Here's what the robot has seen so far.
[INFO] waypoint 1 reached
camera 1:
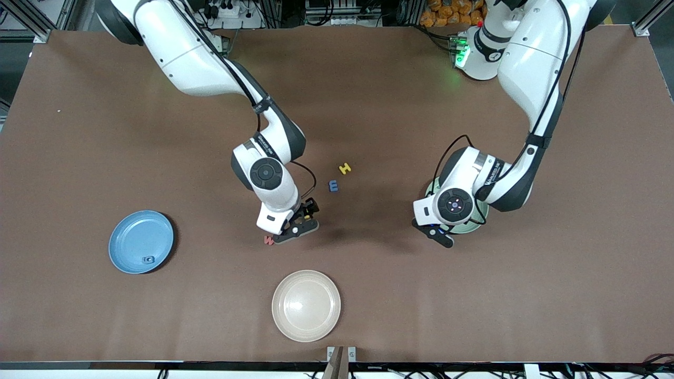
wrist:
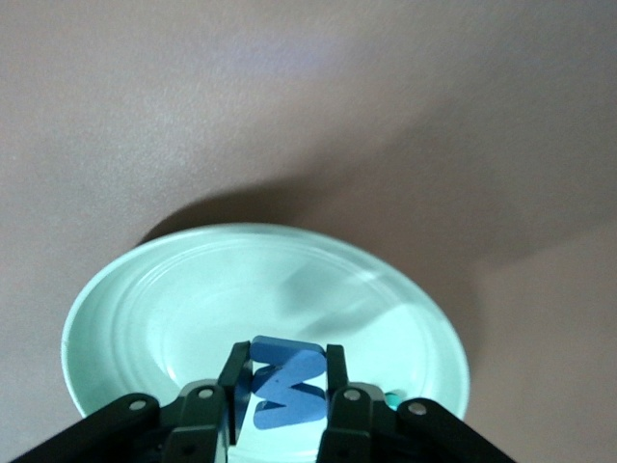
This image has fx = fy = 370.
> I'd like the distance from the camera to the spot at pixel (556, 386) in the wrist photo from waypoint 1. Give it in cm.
About 20.9 cm
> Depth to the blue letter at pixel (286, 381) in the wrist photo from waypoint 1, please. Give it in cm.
About 14.7 cm
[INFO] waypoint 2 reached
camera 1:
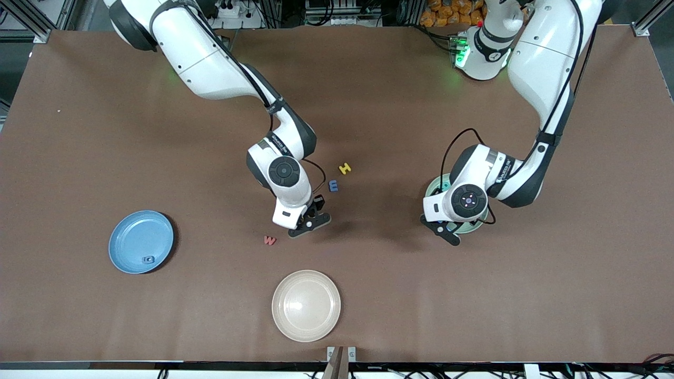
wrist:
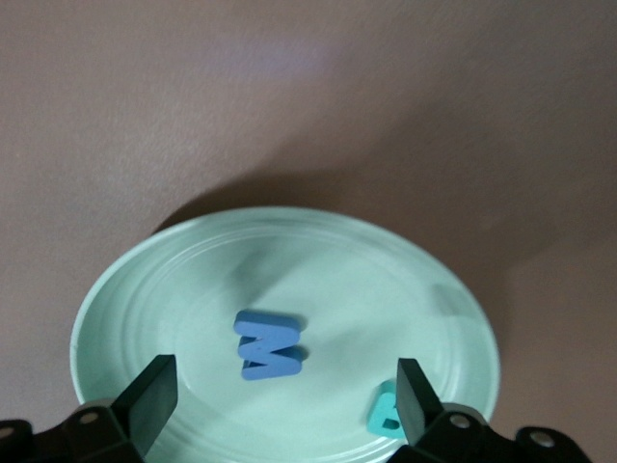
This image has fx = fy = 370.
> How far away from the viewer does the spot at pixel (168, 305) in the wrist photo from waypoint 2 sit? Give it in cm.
About 18.3 cm
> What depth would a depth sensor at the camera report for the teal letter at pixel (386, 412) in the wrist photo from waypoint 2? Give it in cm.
About 20.1 cm
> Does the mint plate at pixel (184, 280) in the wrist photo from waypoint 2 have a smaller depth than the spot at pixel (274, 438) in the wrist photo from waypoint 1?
Yep
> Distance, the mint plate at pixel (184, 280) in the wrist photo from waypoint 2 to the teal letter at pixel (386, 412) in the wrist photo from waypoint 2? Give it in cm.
About 12.7 cm
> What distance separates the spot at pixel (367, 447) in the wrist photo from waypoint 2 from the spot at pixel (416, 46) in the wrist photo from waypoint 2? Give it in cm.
About 21.2 cm
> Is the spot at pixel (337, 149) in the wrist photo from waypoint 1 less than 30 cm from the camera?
Yep
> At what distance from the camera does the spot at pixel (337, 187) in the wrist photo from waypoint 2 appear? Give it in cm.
About 15.9 cm
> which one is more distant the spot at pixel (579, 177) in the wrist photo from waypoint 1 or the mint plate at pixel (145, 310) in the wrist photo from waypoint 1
The mint plate at pixel (145, 310) in the wrist photo from waypoint 1
